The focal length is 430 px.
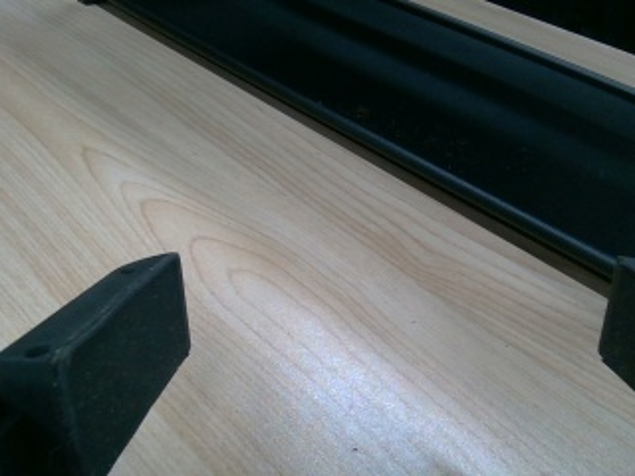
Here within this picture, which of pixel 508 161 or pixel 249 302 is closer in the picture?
pixel 249 302

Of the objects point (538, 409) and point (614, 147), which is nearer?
point (538, 409)

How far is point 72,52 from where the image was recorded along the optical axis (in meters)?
0.331

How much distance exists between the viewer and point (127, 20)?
0.380 meters

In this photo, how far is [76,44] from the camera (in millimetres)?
343

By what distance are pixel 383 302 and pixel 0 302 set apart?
0.502ft

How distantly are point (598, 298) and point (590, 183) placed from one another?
7.8 centimetres

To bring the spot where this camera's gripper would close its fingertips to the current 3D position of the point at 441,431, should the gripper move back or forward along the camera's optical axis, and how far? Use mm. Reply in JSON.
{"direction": "forward", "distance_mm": 41}

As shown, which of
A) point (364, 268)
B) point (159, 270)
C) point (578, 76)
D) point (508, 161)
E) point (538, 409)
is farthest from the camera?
point (578, 76)

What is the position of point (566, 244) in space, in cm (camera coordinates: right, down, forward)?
(12.5, 0.3, 20.5)

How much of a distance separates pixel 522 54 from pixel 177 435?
39.3cm

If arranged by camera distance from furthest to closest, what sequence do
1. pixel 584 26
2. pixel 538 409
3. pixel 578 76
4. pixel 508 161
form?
pixel 584 26, pixel 578 76, pixel 508 161, pixel 538 409

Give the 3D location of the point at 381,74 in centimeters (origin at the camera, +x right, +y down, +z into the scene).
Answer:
(4.9, -12.3, 31.9)

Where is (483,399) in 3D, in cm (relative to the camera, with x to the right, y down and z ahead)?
(6.4, 6.3, 16.1)

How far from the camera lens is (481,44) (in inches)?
15.09

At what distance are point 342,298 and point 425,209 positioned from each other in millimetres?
79

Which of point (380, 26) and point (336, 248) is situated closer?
point (336, 248)

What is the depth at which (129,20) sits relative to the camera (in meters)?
0.380

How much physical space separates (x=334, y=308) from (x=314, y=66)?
8.05 inches

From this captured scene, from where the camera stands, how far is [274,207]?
23.0 cm

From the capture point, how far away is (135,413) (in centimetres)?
7.9

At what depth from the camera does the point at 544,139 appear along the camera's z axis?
27.2 centimetres

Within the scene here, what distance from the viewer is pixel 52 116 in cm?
27.2

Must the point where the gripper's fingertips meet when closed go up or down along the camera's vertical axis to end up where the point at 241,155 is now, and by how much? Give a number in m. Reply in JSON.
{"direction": "up", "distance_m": 0.055}

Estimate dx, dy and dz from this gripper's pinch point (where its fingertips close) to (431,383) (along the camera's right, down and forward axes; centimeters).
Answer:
(2.6, 5.0, 5.4)

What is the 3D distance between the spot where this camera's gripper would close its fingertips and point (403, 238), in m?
0.112

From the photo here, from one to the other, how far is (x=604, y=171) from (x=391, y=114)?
0.449 ft
